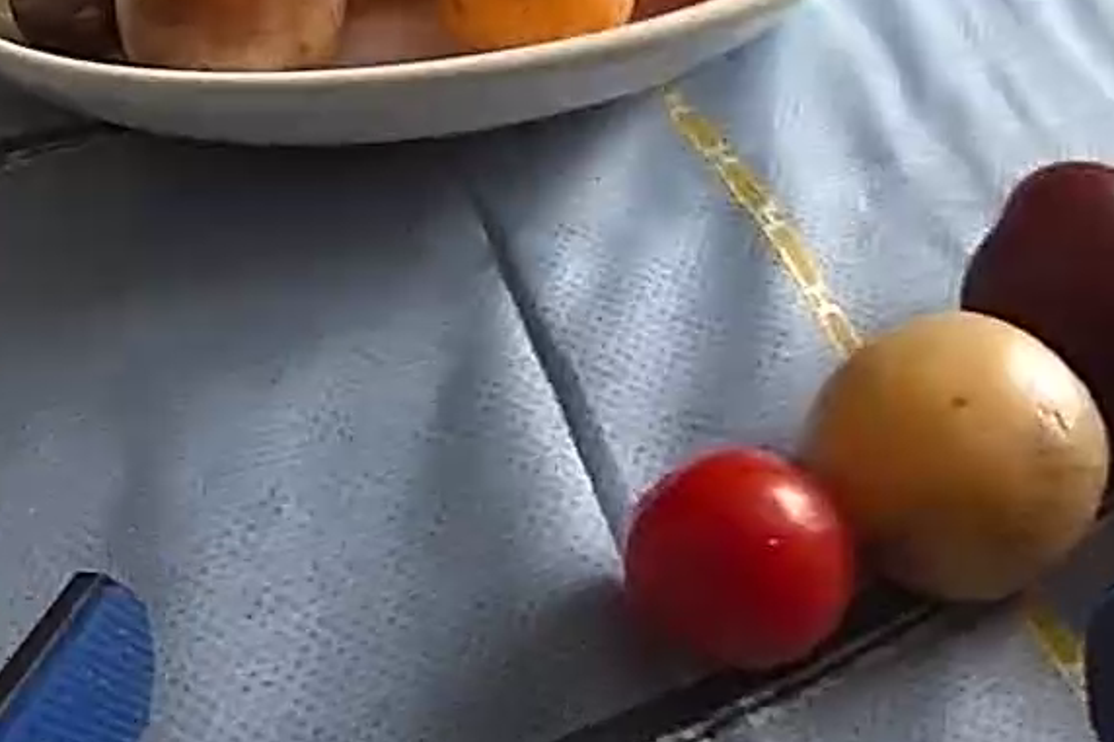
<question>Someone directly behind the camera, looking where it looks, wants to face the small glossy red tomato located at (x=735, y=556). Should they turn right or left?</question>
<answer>Right</answer>
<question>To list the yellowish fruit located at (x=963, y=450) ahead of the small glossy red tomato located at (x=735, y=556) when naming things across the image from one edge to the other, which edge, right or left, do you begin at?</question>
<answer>Right</answer>
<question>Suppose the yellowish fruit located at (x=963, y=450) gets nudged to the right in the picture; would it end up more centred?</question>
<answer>No</answer>
